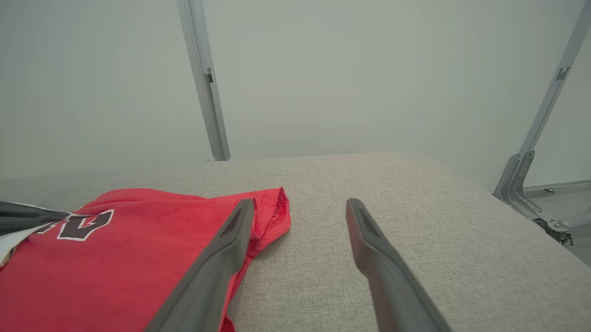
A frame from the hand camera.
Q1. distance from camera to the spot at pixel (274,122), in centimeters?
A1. 66.3 centimeters, roughly.

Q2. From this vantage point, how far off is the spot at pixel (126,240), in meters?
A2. Somewhere near 0.183 meters.

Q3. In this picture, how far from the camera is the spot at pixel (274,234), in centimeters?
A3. Approximately 21.5 centimeters.

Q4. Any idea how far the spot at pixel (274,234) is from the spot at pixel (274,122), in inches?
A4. It comes to 19.9 inches.

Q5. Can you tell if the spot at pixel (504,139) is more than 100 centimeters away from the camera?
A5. no

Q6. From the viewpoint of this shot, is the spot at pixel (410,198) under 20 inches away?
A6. yes

